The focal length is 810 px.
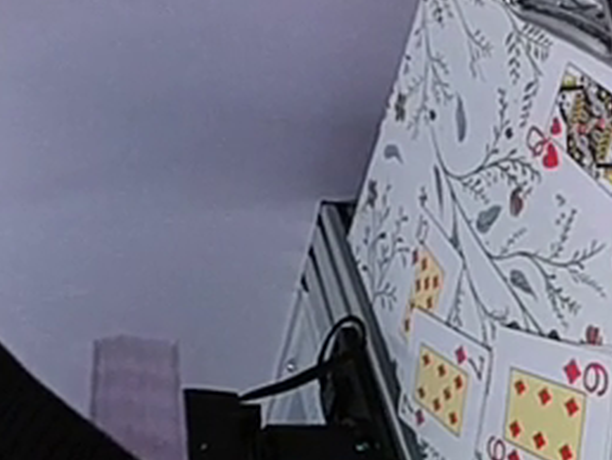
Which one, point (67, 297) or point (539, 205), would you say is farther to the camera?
point (67, 297)

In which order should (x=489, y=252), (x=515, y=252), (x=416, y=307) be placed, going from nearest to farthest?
(x=515, y=252) < (x=489, y=252) < (x=416, y=307)

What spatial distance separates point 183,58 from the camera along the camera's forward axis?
534mm

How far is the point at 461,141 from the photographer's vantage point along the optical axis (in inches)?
15.57

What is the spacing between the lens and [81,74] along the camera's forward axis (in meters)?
0.53

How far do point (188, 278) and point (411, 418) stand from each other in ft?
0.93

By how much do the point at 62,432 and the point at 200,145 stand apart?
20.34 inches

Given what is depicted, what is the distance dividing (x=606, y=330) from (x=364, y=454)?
0.21 m

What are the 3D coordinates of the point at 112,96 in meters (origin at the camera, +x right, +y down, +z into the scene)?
(-0.133, -0.093, 0.542)

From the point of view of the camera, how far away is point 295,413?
0.62m

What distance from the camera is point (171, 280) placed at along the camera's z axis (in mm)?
651

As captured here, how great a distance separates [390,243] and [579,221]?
0.626ft

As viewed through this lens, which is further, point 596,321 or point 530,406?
point 530,406

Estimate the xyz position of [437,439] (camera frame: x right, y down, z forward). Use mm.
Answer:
(66, 105, 391)

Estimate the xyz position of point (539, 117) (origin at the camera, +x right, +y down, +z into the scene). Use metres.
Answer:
(0.097, -0.048, 0.326)

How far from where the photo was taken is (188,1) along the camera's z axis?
0.51 meters

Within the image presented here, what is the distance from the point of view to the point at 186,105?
557 mm

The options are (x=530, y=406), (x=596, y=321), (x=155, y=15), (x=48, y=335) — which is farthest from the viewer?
(x=48, y=335)

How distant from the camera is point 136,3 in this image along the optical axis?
0.50 meters

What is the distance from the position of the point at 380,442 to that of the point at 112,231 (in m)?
0.28

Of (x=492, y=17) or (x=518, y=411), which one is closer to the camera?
(x=518, y=411)

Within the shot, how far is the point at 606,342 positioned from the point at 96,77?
38.8cm

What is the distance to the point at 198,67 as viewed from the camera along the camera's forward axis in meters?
0.54
